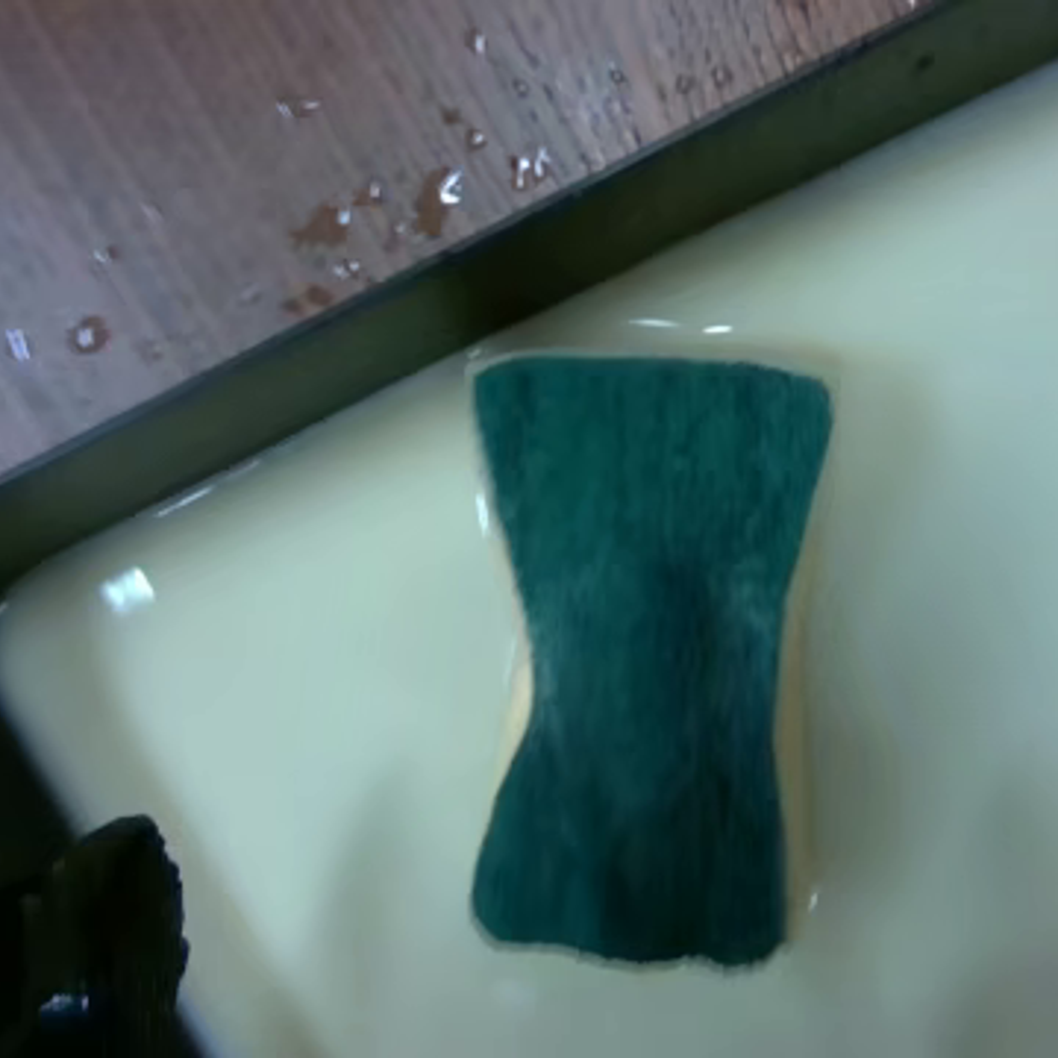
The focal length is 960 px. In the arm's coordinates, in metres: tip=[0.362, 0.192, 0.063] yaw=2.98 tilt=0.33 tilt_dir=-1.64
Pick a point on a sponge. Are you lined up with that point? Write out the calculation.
Sponge: at (648, 454)
Where the gripper would land: (657, 736)
Offset right in the picture ≈ -0.002 m
Offset up in the picture ≈ 0.040 m
Picture right, in the arm's axes = (cos(yaw), sin(yaw)) = (cos(2.98), sin(2.98)) = (-0.987, 0.161)
Picture up, in the arm's axes = (-sin(yaw), cos(yaw)) = (-0.161, -0.987)
Move = offset right * picture right + offset up * picture up = -0.002 * (-0.987, 0.161) + 0.040 * (-0.161, -0.987) = (-0.004, -0.040) m
Goal = tip + move = (0.362, 0.192) + (-0.004, -0.040) = (0.358, 0.152) m
Length of the move = sqrt((-0.004)^2 + (-0.040)^2) = 0.040 m
Lined up (within 0.02 m)? 0.040 >= 0.02, so no
